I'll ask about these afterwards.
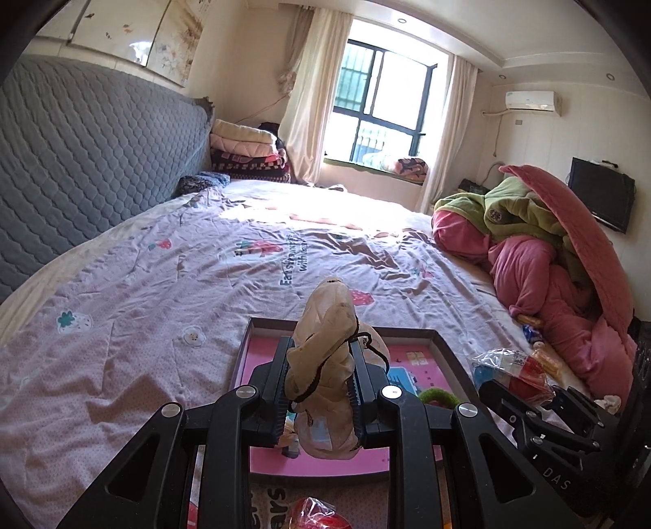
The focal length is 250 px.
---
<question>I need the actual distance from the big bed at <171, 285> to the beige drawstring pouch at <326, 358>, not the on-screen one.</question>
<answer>409 millimetres</answer>
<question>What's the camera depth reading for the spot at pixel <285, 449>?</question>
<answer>207 millimetres</answer>
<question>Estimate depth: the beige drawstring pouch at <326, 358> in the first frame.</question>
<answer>93 millimetres</answer>
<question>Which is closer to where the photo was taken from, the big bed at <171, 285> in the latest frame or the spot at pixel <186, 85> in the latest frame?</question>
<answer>The big bed at <171, 285> in the latest frame</answer>
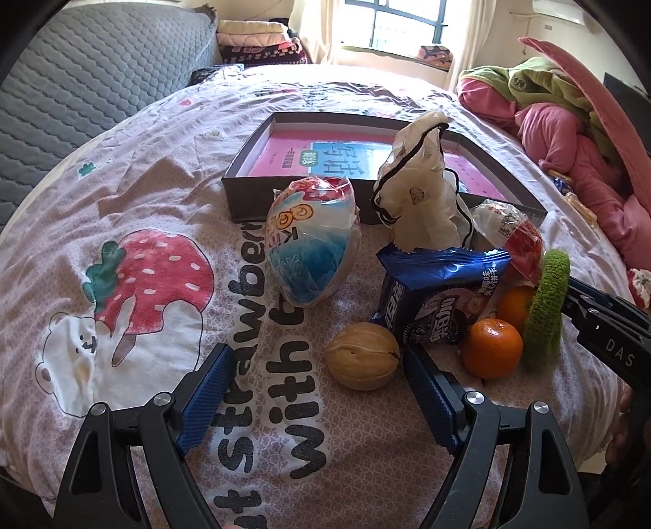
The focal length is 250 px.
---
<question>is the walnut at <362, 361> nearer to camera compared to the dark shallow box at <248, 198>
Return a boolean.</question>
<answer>True</answer>
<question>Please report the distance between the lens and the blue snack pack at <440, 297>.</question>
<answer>96 millimetres</answer>
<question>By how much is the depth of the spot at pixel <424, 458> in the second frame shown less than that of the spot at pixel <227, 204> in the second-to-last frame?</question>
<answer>813 millimetres</answer>
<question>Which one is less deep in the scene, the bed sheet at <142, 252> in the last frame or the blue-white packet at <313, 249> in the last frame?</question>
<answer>The blue-white packet</answer>
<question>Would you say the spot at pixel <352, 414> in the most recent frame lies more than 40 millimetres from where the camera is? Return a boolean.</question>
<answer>True</answer>
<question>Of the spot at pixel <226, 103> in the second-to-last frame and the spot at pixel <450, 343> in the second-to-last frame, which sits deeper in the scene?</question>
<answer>The spot at pixel <226, 103> in the second-to-last frame</answer>
